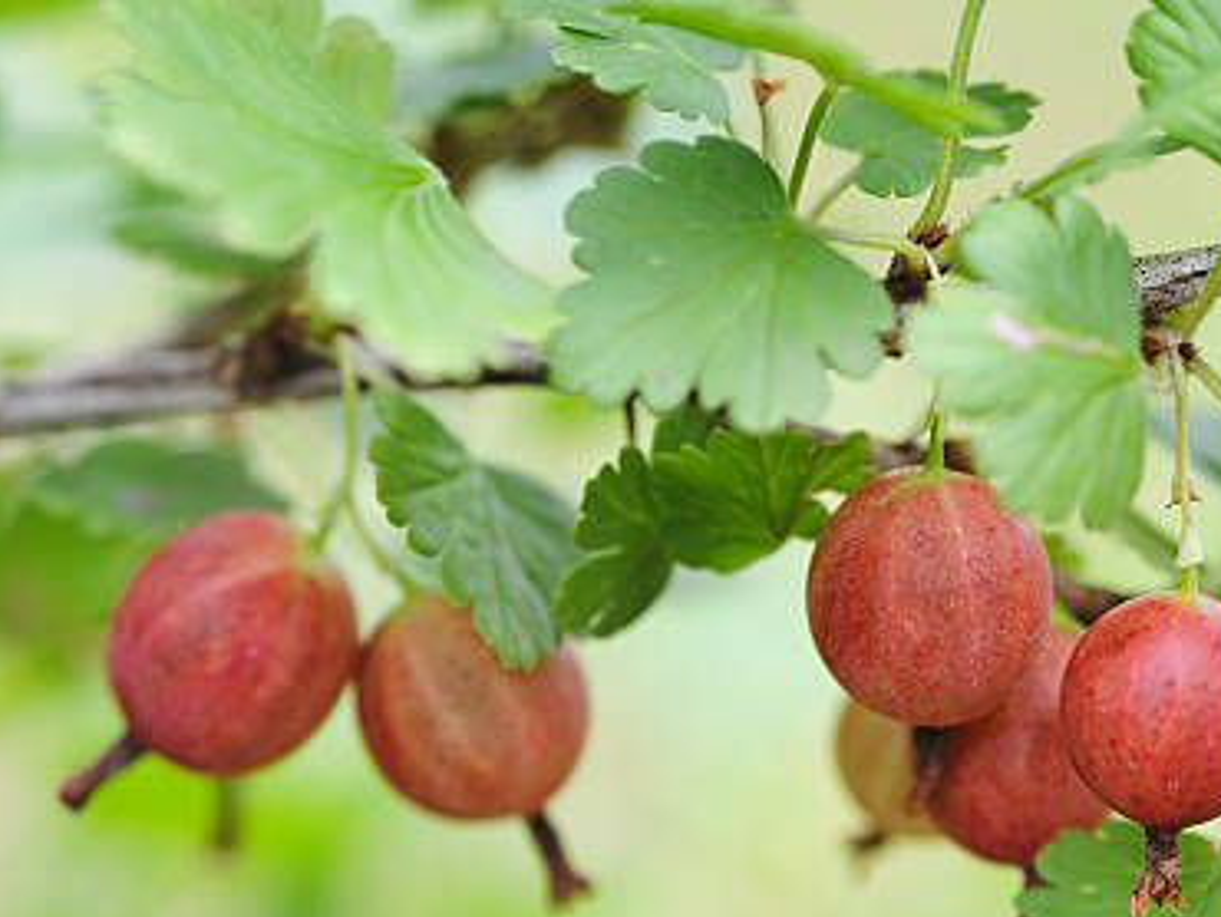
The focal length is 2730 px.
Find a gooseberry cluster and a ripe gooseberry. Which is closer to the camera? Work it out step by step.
Gooseberry cluster: at (292, 664), depth ≈ 20.8 cm
Ripe gooseberry: at (1173, 720), depth ≈ 17.4 cm
Depths: 17.4 < 20.8
Closer: ripe gooseberry
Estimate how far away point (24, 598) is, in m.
0.284
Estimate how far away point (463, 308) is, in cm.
17.3
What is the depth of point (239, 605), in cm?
20.6
